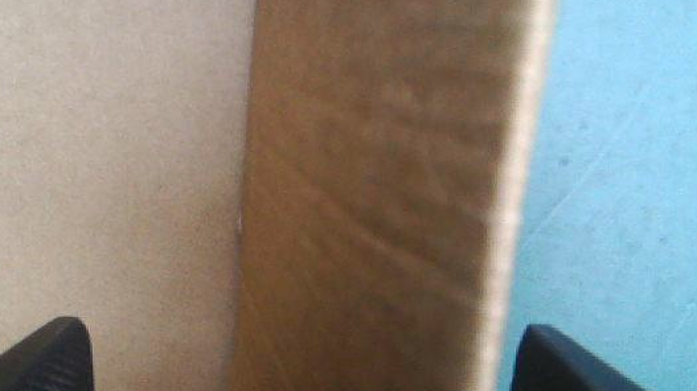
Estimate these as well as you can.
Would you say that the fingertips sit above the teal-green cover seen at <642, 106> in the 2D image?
no
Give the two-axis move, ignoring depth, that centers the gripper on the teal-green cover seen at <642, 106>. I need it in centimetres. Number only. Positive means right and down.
[8.1, -3.8]
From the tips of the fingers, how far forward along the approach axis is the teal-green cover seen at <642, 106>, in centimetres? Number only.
5.2
